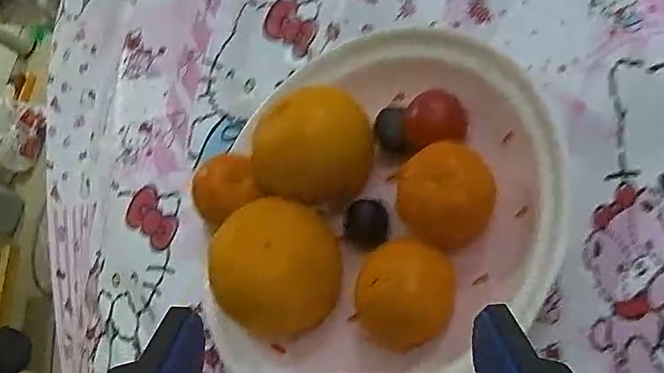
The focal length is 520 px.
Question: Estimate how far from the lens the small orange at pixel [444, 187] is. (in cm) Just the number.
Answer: 20.4

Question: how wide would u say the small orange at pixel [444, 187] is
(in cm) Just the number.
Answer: 4.1

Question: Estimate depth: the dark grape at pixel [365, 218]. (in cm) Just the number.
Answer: 24.4

